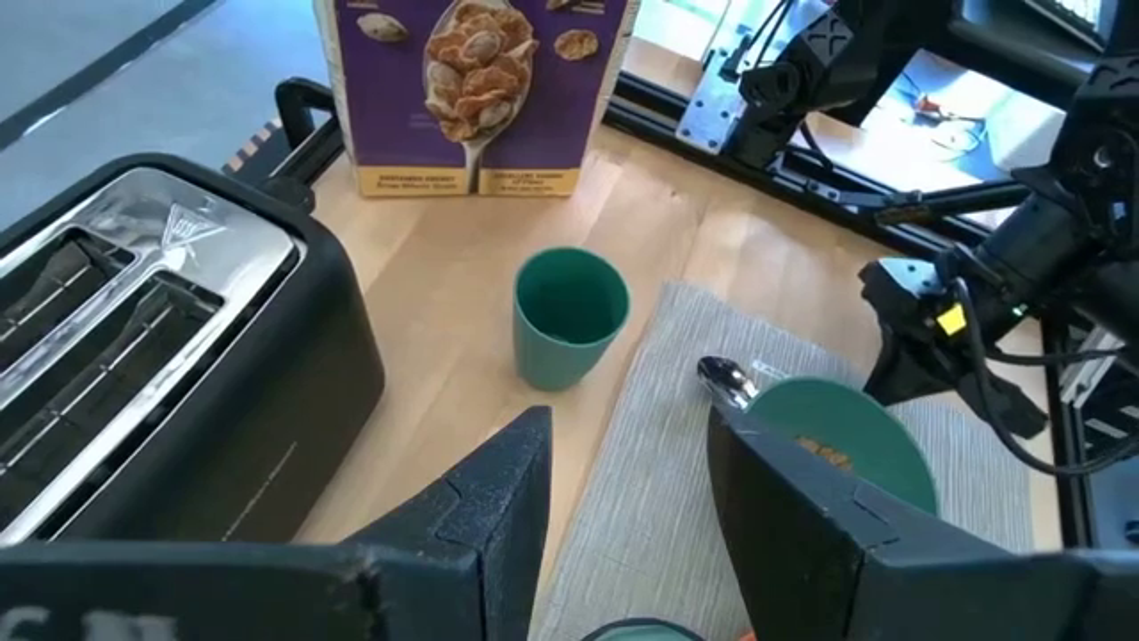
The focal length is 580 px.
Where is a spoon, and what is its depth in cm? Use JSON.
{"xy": [476, 145], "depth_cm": 49.1}
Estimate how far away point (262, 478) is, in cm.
27.8
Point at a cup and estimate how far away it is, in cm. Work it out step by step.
Location: (572, 292)
Endpoints: (571, 248), (571, 385)
Size in pixels = 385 - 248 = 137 px
Actual size ≈ 10.0 cm
Depth = focal length · actual size / size in pixels = 580 · 10.0 / 137 = 42.3 cm
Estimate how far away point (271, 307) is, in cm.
26.1
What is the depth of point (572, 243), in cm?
53.6
